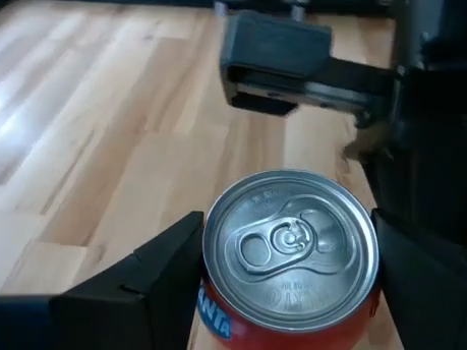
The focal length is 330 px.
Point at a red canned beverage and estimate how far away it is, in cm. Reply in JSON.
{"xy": [290, 293], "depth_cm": 9.1}
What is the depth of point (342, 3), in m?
0.42
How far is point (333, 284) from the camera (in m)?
0.09
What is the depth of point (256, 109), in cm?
15.0
